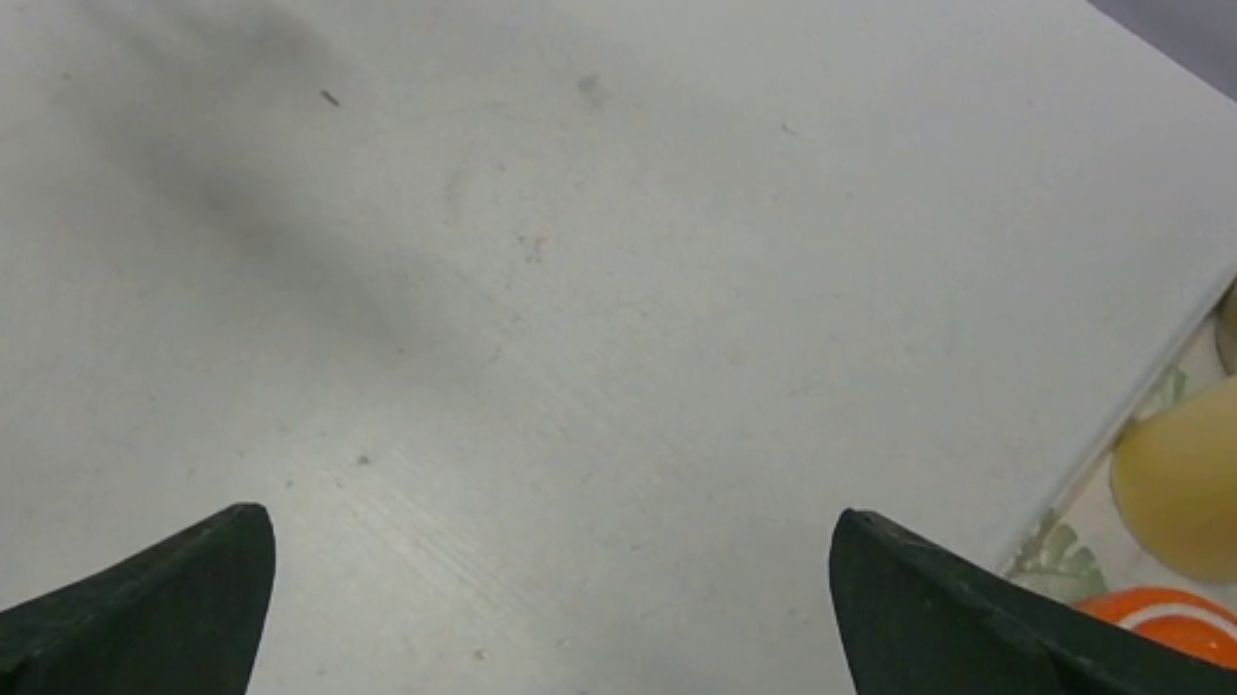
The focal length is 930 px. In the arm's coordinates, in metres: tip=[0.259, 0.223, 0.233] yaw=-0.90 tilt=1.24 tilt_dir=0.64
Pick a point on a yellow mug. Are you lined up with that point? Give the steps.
Yellow mug: at (1235, 472)
Spot straight below the gripper: (497, 672)
Error right in the image ≈ 0.286 m
Error up in the image ≈ 0.073 m
Image right, in the arm's axes = (cos(yaw), sin(yaw)) = (cos(-0.90), sin(-0.90)) = (0.622, -0.783)
Image up, in the arm's axes = (-sin(yaw), cos(yaw)) = (0.783, 0.622)
Move = error right × image right + error up × image up = 0.286 × (0.622, -0.783) + 0.073 × (0.783, 0.622) = (0.235, -0.179) m
Goal = tip + move = (0.259, 0.223) + (0.235, -0.179) = (0.494, 0.044) m
Distance to move = √(0.235² + (-0.179)²) = 0.295 m
Lined up (within 0.02 m)? 0.295 ≥ 0.02, so no
